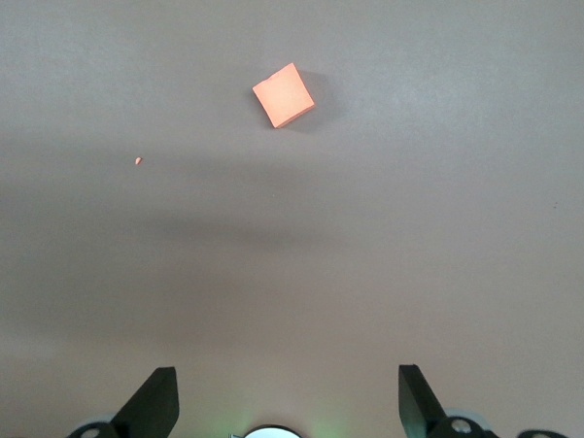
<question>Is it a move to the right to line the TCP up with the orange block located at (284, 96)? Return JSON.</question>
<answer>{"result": false}</answer>
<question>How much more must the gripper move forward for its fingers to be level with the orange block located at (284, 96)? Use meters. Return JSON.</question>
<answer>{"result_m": 0.362}</answer>
